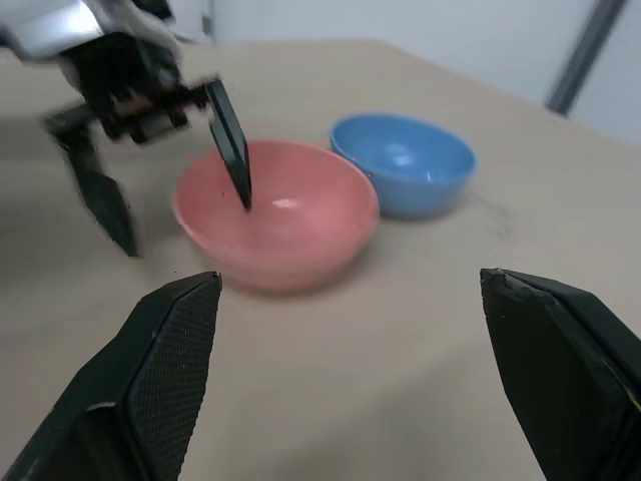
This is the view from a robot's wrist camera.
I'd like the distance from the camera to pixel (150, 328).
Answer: 68 mm
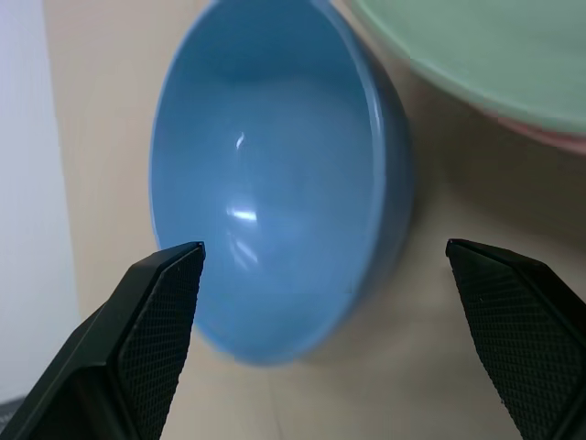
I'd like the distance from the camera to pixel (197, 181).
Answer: 181 mm
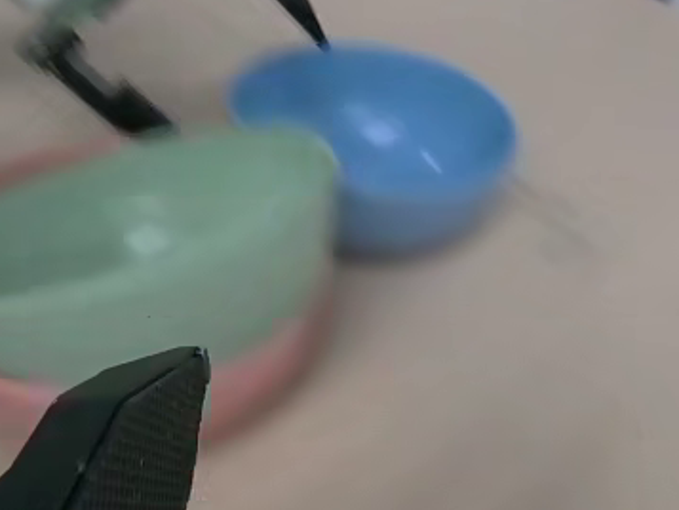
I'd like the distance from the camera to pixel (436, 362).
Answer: 288 mm
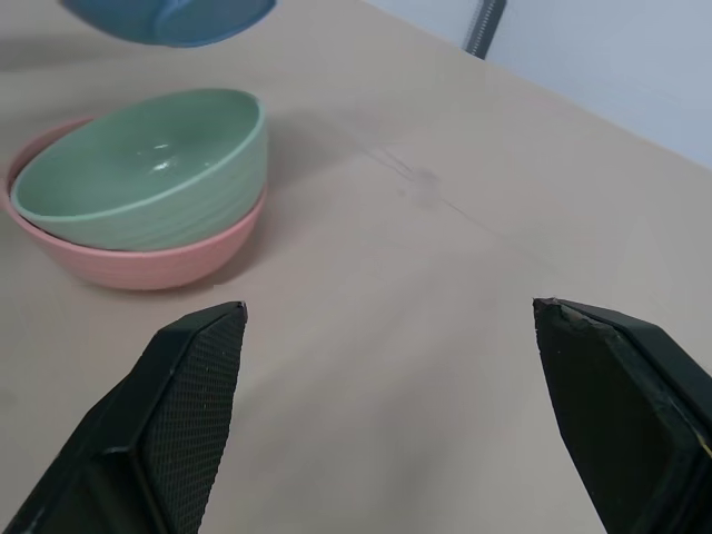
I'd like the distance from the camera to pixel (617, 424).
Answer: 67 mm
